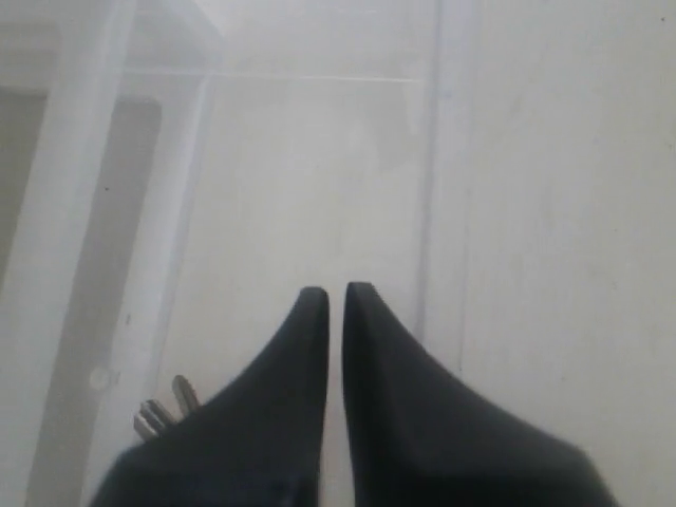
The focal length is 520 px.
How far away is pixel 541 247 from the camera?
0.24 metres

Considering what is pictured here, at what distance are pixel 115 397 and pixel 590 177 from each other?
25.6 cm

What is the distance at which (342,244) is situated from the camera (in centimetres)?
25.9

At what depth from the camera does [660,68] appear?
0.24 metres

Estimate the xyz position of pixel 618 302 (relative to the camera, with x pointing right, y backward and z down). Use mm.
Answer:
(121, -225, 31)

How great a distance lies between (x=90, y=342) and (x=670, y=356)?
0.903 ft

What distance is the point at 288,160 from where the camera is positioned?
0.904 ft

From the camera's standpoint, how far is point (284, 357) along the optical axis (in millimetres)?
93

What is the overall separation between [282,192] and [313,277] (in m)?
0.05

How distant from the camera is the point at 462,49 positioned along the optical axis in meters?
0.27

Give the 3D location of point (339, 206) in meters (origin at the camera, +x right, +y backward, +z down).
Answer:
(0.002, -0.264, -0.012)

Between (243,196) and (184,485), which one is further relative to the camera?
(243,196)

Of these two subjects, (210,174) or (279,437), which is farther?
(210,174)

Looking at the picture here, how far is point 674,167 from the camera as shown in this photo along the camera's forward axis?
0.23 meters

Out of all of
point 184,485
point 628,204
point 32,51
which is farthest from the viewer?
point 32,51

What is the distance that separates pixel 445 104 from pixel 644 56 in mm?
91

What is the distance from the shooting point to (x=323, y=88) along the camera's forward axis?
28.0 centimetres

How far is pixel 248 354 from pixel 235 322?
1.7 centimetres

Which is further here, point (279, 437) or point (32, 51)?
point (32, 51)

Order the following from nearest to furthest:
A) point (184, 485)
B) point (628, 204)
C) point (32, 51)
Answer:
point (184, 485) < point (628, 204) < point (32, 51)

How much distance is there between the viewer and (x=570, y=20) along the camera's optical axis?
0.25 meters

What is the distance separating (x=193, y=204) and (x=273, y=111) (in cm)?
6.6

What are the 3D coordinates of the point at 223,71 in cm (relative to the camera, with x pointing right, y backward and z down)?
(-6.4, -29.6, -9.0)
